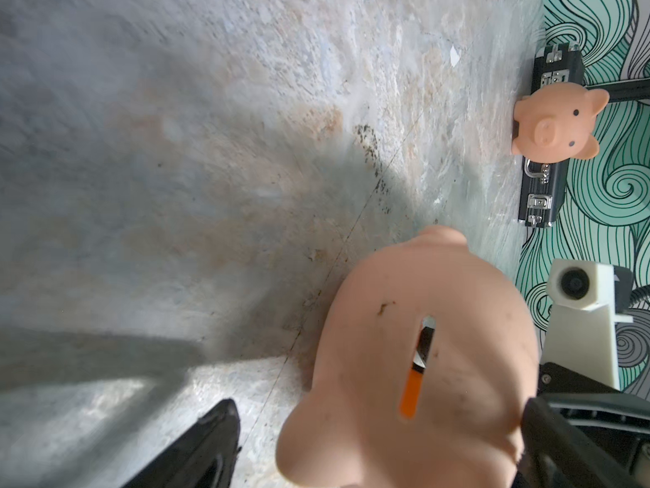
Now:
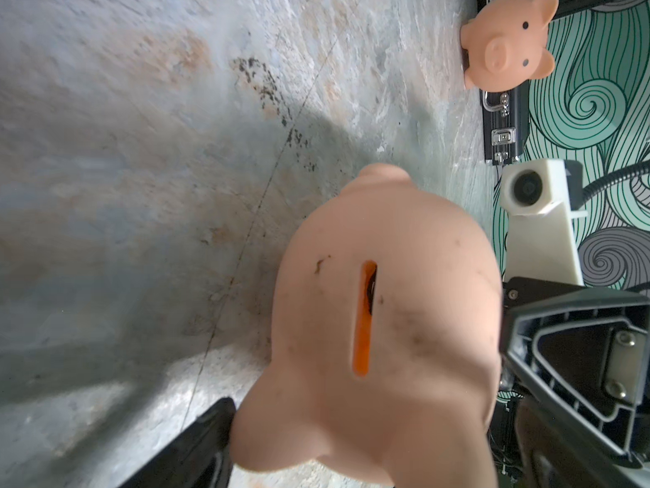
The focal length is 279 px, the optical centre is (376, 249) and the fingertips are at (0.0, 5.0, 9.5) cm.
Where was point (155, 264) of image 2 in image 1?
[280, 270]
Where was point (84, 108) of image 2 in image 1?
[270, 156]
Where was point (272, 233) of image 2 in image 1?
[351, 260]
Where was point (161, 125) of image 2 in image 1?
[305, 170]
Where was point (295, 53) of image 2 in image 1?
[394, 122]
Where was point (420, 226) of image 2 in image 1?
[477, 293]
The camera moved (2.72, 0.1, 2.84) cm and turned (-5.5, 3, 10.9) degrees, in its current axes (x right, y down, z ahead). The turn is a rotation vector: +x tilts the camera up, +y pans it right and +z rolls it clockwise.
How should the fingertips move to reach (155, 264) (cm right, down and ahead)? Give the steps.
In image 1: (280, 270)
Lens distortion: small
Without the rotation = (280, 270) rotated by (5.5, -3, -10.9) degrees = (267, 263)
Parallax in x = 267 − 155 = 112 px
Pixels from centre = 267 − 376 = -109 px
Depth = (focal length × move right − pixels from centre × move ahead) / parallax = (279 × 2.72 − (-109) × 2.84) / 112 = (758.88 − (-309.56)) / 112 = 1068.44 / 112 = 9.5 cm
Right of the camera = (x − centre x) × depth / focal length = (155 − 376) × 9.5 / 279 = -7.5 cm
Down from the camera = (y − centre y) × depth / focal length = (264 − 249) × 9.5 / 279 = 0.5 cm
Offset = (right, down, depth) − fingertips = (-7.5, 0.5, 9.5) − (0.0, 5.0, 9.5) = (-7.5, -4.5, 0.0) cm
Would the fingertips close on that exact spot? no
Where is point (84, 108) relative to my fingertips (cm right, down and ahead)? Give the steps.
In image 1: (270, 156)
Lens distortion: small
Without the rotation = (270, 156) rotated by (5.5, -3, -10.9) degrees = (230, 148)
Parallax in x = 230 − 84 = 146 px
Pixels from centre = 230 − 376 = -146 px
Depth = (focal length × move right − pixels from centre × move ahead) / parallax = (279 × 2.72 − (-146) × 2.84) / 146 = (758.88 − (-414.64)) / 146 = 1173.52 / 146 = 8.0 cm
Right of the camera ≈ -8.4 cm
Down from the camera ≈ -3.8 cm
Offset = (right, down, depth) − fingertips = (-8.4, -3.8, 8.0) − (0.0, 5.0, 9.5) = (-8.4, -8.8, -1.5) cm
Would the fingertips close on that exact spot? no
